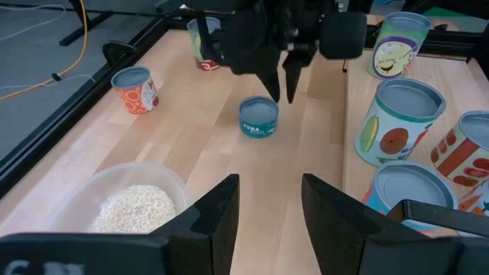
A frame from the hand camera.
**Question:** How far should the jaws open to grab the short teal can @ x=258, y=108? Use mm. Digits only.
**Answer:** 58

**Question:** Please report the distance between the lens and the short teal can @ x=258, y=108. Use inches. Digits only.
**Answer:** 15.4

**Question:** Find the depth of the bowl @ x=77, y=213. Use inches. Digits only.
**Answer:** 11.3

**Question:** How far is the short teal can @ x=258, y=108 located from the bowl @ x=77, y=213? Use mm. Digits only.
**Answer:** 277

